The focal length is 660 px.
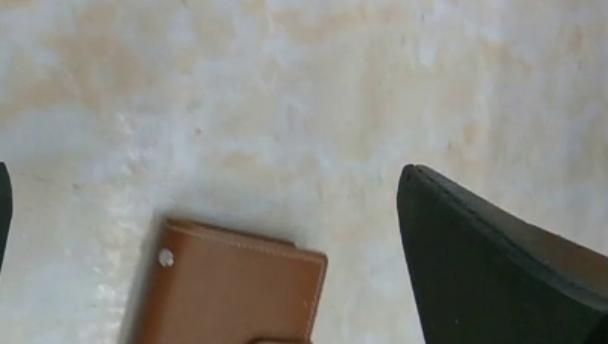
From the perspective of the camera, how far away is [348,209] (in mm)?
339

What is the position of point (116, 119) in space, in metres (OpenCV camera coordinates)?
(-0.075, -0.021, 0.256)

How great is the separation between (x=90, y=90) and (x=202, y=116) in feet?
0.17

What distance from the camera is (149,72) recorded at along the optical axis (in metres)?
0.26

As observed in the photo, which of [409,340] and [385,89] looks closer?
[385,89]

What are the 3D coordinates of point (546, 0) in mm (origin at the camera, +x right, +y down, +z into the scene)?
(146, -105, 417)

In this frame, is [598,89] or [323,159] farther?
[598,89]

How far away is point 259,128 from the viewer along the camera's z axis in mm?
299

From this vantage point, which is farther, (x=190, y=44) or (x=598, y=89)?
(x=598, y=89)

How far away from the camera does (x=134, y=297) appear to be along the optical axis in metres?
0.27

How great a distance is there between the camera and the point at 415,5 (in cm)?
35.0

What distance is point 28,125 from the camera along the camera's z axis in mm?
234

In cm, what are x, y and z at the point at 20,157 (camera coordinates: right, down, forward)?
(-10.6, -0.5, 23.4)

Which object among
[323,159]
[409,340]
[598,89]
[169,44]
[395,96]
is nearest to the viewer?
[169,44]

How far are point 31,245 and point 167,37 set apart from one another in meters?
0.10

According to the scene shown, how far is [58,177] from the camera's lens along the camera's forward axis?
0.24 meters

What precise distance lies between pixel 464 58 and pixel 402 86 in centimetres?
5.0

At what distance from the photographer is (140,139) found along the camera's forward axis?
26.4 cm

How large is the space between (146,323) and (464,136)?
8.24 inches

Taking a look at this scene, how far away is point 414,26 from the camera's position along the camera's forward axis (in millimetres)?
351

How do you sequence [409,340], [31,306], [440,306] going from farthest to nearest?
1. [409,340]
2. [31,306]
3. [440,306]

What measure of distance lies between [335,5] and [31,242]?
177 mm

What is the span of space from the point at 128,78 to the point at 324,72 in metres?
0.10
